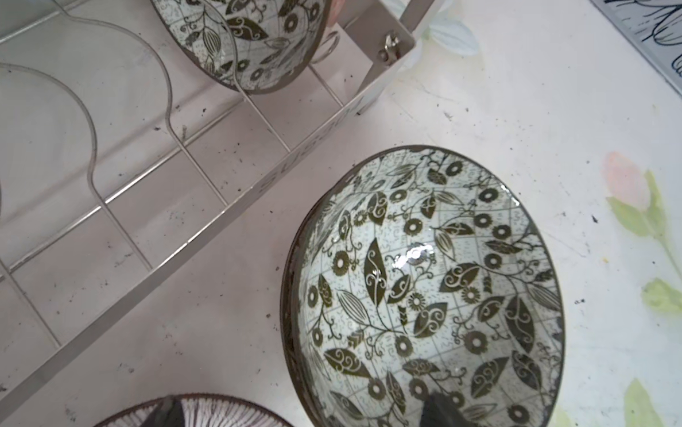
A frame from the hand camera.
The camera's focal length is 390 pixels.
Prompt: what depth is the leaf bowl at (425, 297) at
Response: approximately 20.0 cm

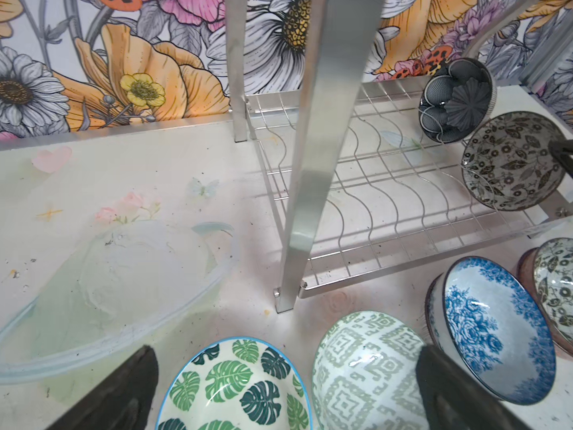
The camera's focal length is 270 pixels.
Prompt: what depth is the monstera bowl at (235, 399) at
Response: approximately 26.1 cm

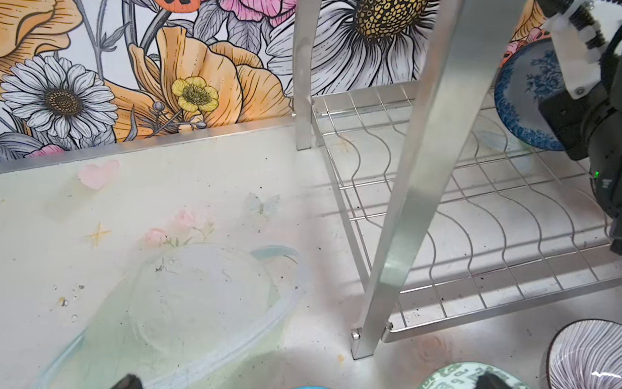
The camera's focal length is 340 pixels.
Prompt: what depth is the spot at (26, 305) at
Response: approximately 35.0 cm

